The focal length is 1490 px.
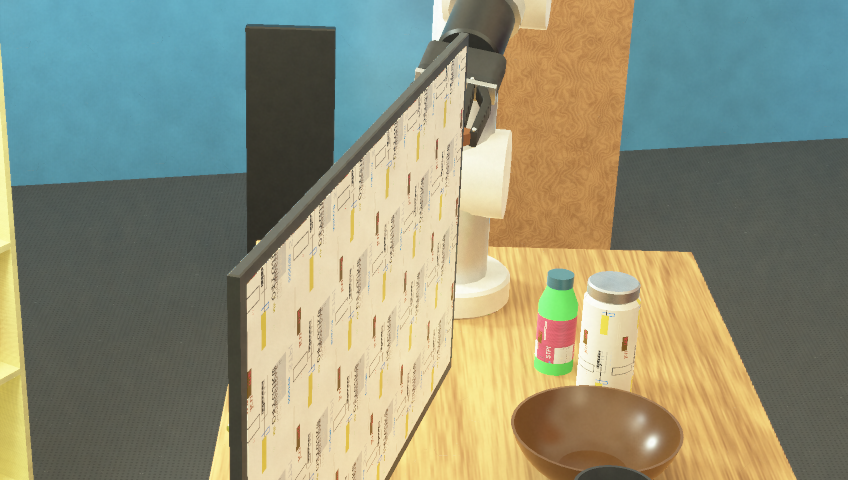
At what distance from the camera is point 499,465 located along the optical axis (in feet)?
4.907

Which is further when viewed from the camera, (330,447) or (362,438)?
(362,438)

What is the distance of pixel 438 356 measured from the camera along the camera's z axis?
138.8 centimetres

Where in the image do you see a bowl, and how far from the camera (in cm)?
(595,431), 153.7 cm

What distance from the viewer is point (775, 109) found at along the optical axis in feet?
17.118

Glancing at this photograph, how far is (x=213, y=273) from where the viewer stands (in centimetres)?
408.1

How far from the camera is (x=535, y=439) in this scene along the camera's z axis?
150.7cm

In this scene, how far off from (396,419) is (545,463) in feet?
0.713

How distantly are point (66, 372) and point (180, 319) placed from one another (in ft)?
1.231

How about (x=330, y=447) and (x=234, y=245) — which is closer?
(x=330, y=447)

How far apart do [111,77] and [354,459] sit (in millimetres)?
3592

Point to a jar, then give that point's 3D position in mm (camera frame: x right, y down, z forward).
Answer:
[609, 331], at (194, 96, 1553)

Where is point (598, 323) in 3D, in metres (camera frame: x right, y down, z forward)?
(0.182, 0.087, 1.554)

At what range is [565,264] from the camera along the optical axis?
1954mm

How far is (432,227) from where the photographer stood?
1288mm

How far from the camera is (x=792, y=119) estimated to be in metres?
5.252

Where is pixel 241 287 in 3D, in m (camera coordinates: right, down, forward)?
(-0.103, 0.027, 0.843)

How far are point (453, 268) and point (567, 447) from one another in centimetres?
25.4

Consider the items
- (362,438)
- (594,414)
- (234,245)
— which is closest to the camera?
(362,438)
